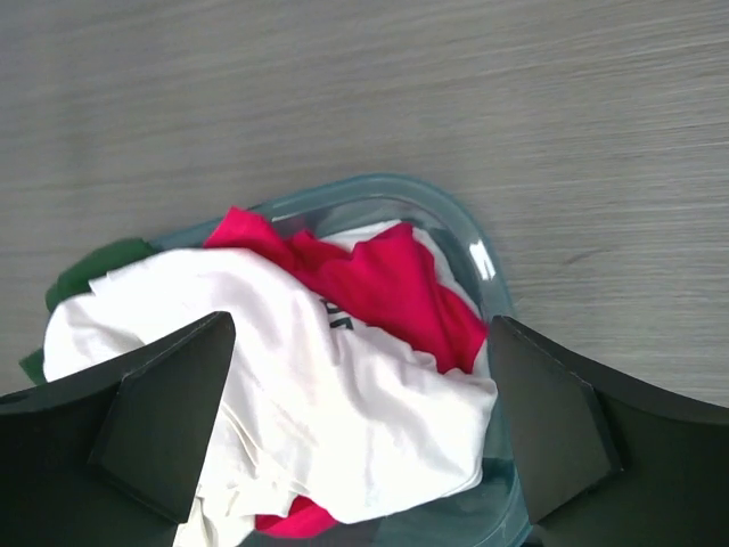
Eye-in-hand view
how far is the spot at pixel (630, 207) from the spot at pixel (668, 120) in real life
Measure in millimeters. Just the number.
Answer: 60
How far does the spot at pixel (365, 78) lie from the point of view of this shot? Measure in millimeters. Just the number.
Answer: 345
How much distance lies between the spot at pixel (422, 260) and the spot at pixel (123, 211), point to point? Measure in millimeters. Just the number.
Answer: 297
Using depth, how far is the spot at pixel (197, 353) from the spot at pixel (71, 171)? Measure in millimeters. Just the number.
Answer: 413
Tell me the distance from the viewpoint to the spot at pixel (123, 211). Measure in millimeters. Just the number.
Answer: 415
